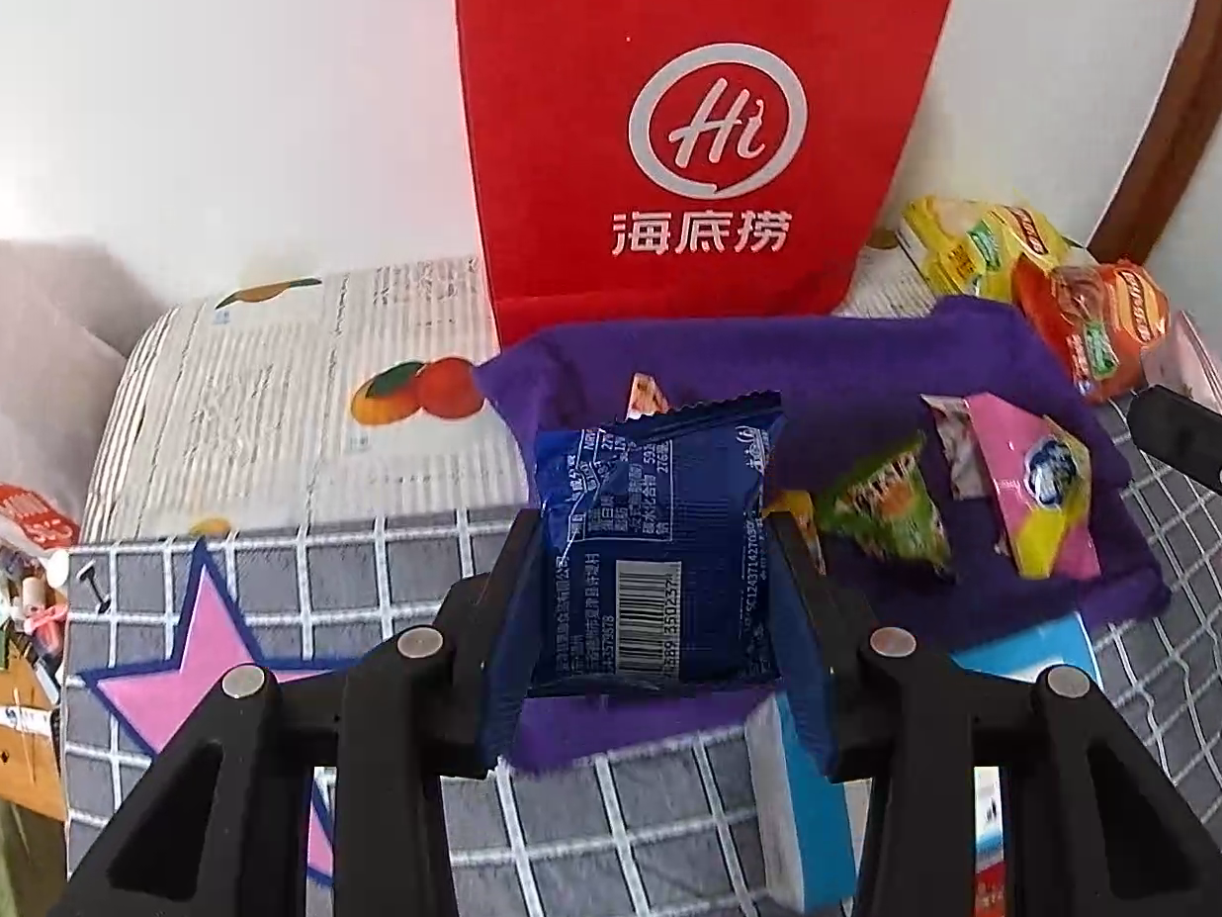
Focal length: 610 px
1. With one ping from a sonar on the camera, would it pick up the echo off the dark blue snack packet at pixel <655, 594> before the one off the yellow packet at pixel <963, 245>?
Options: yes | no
yes
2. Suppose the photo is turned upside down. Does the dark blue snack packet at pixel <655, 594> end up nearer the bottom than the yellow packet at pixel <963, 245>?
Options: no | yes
no
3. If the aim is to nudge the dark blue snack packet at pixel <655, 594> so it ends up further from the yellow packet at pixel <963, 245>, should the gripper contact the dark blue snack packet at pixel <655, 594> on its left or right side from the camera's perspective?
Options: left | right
right
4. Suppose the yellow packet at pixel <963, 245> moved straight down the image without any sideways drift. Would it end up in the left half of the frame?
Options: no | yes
no
